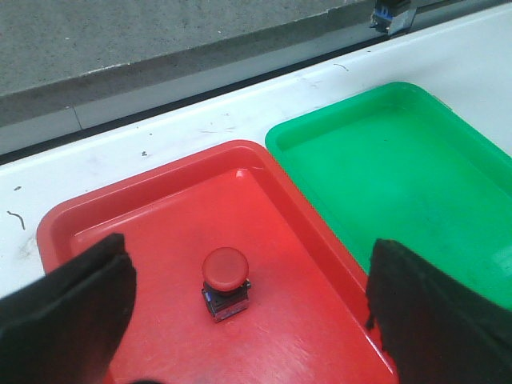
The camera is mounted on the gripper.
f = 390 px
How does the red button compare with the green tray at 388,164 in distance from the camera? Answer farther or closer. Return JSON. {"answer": "closer"}
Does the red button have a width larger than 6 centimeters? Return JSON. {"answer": false}
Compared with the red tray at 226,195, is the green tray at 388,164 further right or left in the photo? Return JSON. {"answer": "right"}
